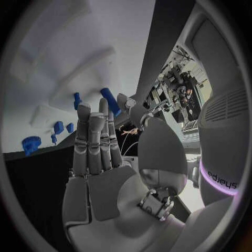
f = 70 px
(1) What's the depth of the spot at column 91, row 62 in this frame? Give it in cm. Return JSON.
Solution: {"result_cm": 6.4}
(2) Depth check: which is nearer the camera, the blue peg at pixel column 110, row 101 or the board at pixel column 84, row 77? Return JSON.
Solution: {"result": "board"}
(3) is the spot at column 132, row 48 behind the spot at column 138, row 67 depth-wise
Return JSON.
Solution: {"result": false}
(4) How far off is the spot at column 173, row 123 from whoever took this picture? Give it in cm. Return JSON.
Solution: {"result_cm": 288.1}
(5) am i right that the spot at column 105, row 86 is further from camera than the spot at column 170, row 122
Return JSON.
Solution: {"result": false}
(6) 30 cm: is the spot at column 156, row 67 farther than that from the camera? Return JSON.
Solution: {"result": false}
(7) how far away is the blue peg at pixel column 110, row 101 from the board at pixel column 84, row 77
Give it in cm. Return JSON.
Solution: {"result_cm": 5.0}
